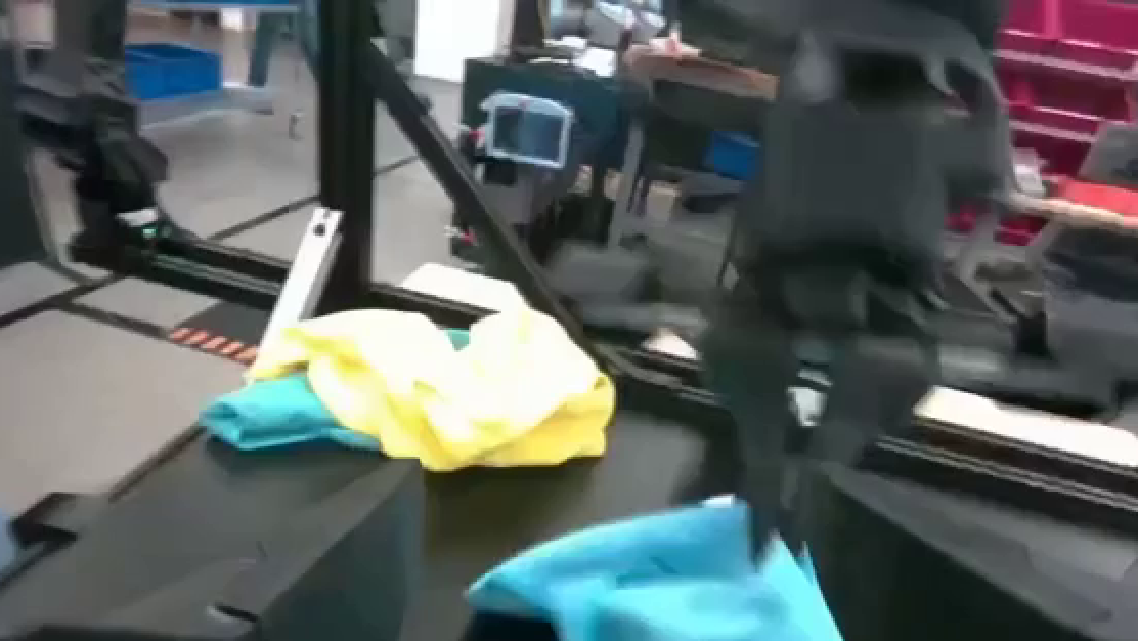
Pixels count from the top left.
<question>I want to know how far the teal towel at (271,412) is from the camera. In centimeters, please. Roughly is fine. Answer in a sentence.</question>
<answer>The range from the camera to the teal towel at (271,412) is 42 centimetres.</answer>
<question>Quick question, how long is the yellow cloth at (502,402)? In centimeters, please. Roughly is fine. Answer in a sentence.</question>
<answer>The true length of the yellow cloth at (502,402), not its pixel size, is 20 centimetres.</answer>
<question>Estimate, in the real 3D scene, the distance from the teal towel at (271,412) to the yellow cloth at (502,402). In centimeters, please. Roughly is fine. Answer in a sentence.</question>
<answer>Between the teal towel at (271,412) and the yellow cloth at (502,402), the distance is 15 centimetres.</answer>
